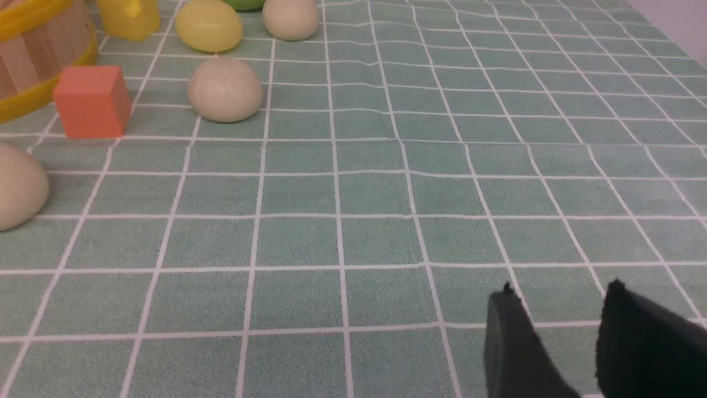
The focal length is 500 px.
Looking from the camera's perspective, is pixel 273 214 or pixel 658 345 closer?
pixel 658 345

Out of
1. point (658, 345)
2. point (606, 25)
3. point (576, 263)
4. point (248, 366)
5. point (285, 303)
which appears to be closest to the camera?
point (658, 345)

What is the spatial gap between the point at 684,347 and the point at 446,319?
16.4cm

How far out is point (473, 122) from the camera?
0.399 m

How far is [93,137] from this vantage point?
0.335 m

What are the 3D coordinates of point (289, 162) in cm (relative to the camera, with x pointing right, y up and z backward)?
(-5.1, 3.1, -33.9)

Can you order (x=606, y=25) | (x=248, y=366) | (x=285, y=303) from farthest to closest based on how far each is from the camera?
1. (x=606, y=25)
2. (x=285, y=303)
3. (x=248, y=366)

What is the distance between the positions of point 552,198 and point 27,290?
0.308 metres

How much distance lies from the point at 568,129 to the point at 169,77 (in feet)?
1.061

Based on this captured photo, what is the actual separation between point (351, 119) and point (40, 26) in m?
0.219

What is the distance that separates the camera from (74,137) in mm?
333

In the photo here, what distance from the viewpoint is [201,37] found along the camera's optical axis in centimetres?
42.4

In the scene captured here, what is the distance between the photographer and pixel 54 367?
0.716ft

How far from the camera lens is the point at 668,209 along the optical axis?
1.121ft

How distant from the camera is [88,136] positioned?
1.097 feet

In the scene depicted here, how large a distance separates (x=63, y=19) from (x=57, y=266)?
200 millimetres

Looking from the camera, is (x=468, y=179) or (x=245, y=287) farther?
(x=468, y=179)

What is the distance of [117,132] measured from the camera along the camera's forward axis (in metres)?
0.337

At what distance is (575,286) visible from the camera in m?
0.281

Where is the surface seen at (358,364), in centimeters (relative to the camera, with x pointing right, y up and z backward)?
(-0.3, -7.3, -23.3)

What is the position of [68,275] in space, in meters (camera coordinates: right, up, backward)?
(-0.149, -0.034, -0.254)

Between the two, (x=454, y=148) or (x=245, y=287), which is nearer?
(x=245, y=287)

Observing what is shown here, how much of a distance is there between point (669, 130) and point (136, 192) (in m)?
0.413
